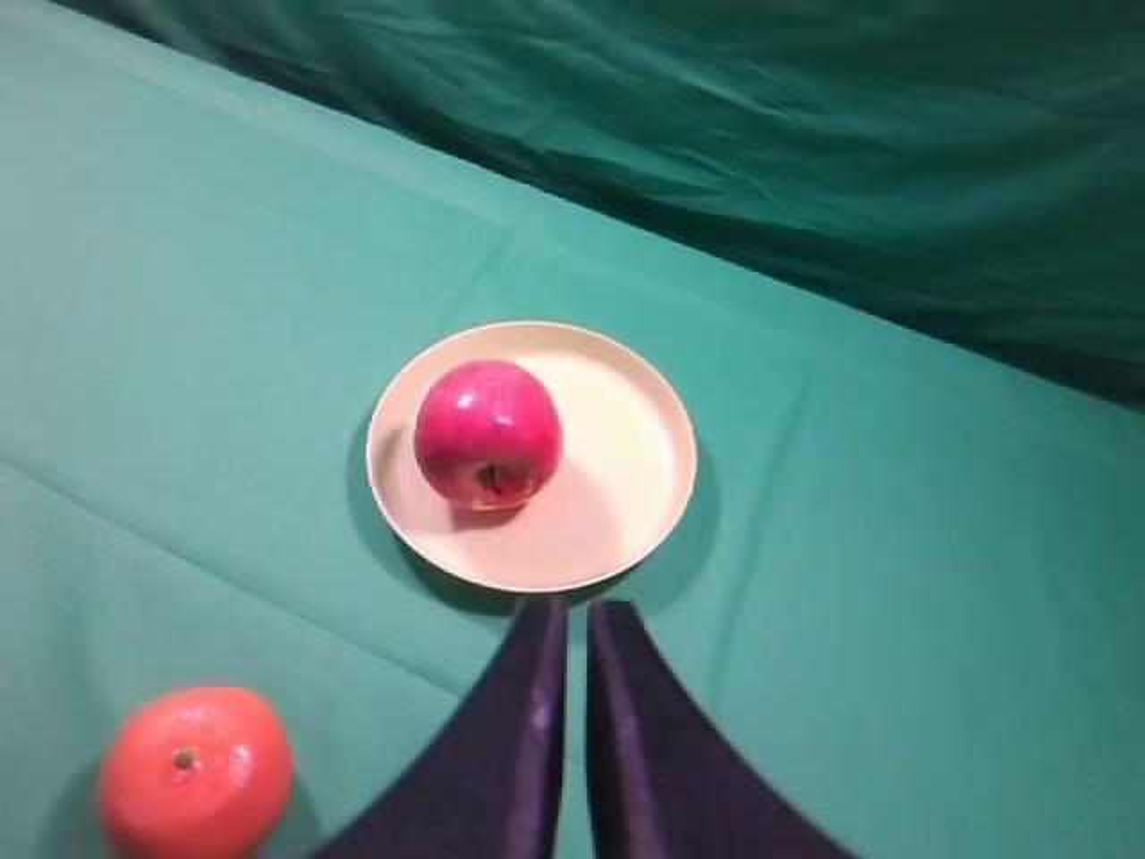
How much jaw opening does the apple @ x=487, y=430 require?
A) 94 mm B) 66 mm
B)
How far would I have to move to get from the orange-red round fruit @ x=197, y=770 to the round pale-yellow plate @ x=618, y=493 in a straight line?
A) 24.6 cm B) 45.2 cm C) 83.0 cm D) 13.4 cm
A)
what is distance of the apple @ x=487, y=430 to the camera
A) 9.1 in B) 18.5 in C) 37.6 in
B)
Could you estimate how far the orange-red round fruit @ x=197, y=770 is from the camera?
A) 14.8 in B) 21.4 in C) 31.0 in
A)
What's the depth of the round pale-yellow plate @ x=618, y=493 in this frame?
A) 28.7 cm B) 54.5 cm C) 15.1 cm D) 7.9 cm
B)
